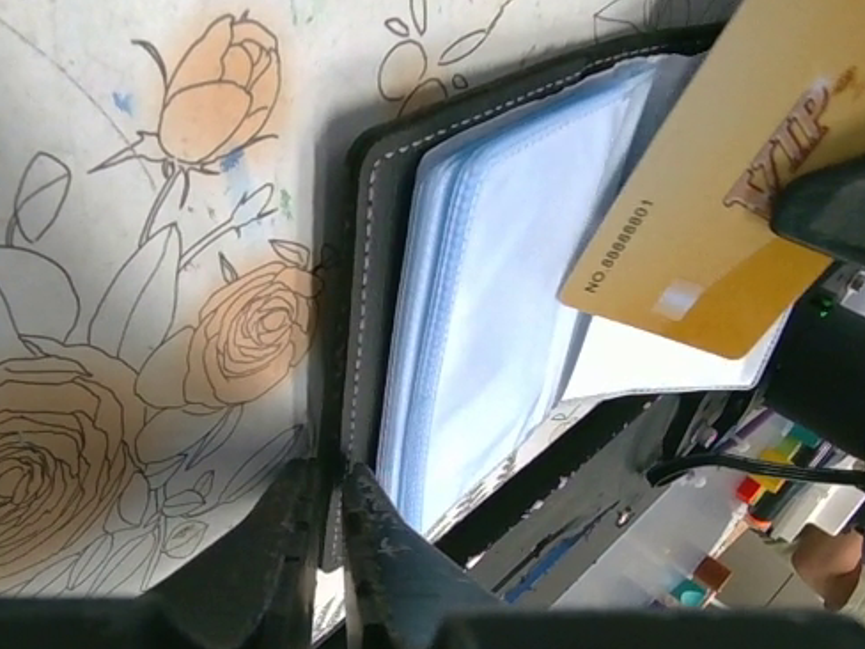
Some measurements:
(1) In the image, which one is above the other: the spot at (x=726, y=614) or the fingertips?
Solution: the fingertips
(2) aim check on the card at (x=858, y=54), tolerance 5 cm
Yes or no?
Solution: no
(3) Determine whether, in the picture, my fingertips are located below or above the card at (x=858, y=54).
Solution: below
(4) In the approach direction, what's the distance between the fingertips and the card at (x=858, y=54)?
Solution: 0.058 m
